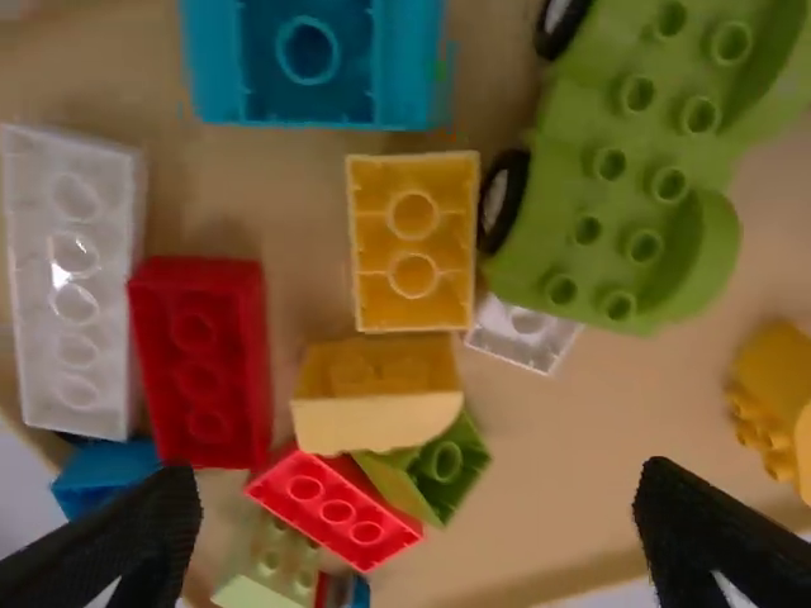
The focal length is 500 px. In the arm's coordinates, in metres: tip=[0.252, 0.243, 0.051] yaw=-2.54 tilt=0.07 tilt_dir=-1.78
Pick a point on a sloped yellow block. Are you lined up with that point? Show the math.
Sloped yellow block: at (379, 397)
Spot straight below the gripper: (406, 321)
Gap right in the picture ≈ -0.010 m
Gap up in the picture ≈ -0.010 m
Picture right, in the arm's axes = (cos(yaw), sin(yaw)) = (cos(-2.54), sin(-2.54)) = (-0.824, -0.566)
Picture up, in the arm's axes = (-sin(yaw), cos(yaw)) = (0.566, -0.824)
Move = gap right × picture right + gap up × picture up = -0.010 × (-0.824, -0.566) + (-0.010) × (0.566, -0.824) = (0.003, 0.014) m
Target = tip + move = (0.252, 0.243) + (0.003, 0.014) = (0.255, 0.257) m
Length of the move = √(0.003² + 0.014²) = 0.014 m
Lined up (within 0.02 m)? 0.014 < 0.02, so yes
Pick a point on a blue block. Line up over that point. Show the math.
Blue block: at (304, 57)
Spot straight below the gripper: (406, 321)
Gap right in the picture ≈ -0.024 m
Gap up in the picture ≈ 0.077 m
Picture right, in the arm's axes = (cos(yaw), sin(yaw)) = (cos(-2.54), sin(-2.54)) = (-0.824, -0.566)
Picture up, in the arm's axes = (-sin(yaw), cos(yaw)) = (0.566, -0.824)
Move = gap right × picture right + gap up × picture up = -0.024 × (-0.824, -0.566) + 0.077 × (0.566, -0.824) = (0.063, -0.050) m
Target = tip + move = (0.252, 0.243) + (0.063, -0.050) = (0.315, 0.193) m
Length of the move = √(0.063² + (-0.050)²) = 0.080 m
Lined up to begin with (within 0.02 m)? 0.080 ≥ 0.02, so no
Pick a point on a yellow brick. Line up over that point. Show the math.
Yellow brick: at (413, 283)
Spot straight below the gripper: (406, 321)
Gap right in the picture ≈ 0.001 m
Gap up in the picture ≈ 0.021 m
Picture right, in the arm's axes = (cos(yaw), sin(yaw)) = (cos(-2.54), sin(-2.54)) = (-0.824, -0.566)
Picture up, in the arm's axes = (-sin(yaw), cos(yaw)) = (0.566, -0.824)
Move = gap right × picture right + gap up × picture up = 0.001 × (-0.824, -0.566) + 0.021 × (0.566, -0.824) = (0.011, -0.018) m
Target = tip + move = (0.252, 0.243) + (0.011, -0.018) = (0.263, 0.225) m
Length of the move = √(0.011² + (-0.018)²) = 0.021 m
Lined up to begin with (within 0.02 m)? 0.021 ≥ 0.02, so no
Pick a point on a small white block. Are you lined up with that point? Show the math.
Small white block: at (522, 333)
Spot straight below the gripper: (406, 321)
Gap right in the picture ≈ 0.036 m
Gap up in the picture ≈ 0.000 m
Picture right, in the arm's axes = (cos(yaw), sin(yaw)) = (cos(-2.54), sin(-2.54)) = (-0.824, -0.566)
Picture up, in the arm's axes = (-sin(yaw), cos(yaw)) = (0.566, -0.824)
Move = gap right × picture right + gap up × picture up = 0.036 × (-0.824, -0.566) + 0.000 × (0.566, -0.824) = (-0.030, -0.020) m
Target = tip + move = (0.252, 0.243) + (-0.030, -0.020) = (0.222, 0.223) m
Length of the move = √((-0.030)² + (-0.020)²) = 0.036 m
Lined up (within 0.02 m)? 0.036 ≥ 0.02, so no
